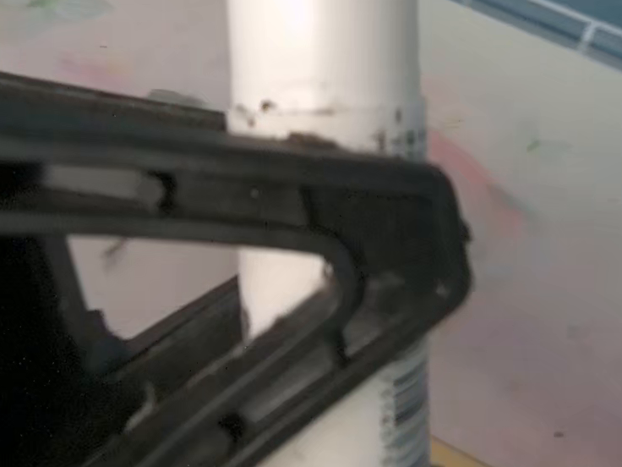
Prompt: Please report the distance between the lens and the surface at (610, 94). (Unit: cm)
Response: 46.3 centimetres

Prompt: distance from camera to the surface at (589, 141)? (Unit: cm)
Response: 44.0 centimetres

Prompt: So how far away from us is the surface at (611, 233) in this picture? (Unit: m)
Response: 0.399 metres

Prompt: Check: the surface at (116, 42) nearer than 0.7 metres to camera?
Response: yes

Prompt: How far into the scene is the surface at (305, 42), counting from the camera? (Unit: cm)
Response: 6.0 centimetres

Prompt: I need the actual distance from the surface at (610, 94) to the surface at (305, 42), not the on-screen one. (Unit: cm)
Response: 48.5 centimetres

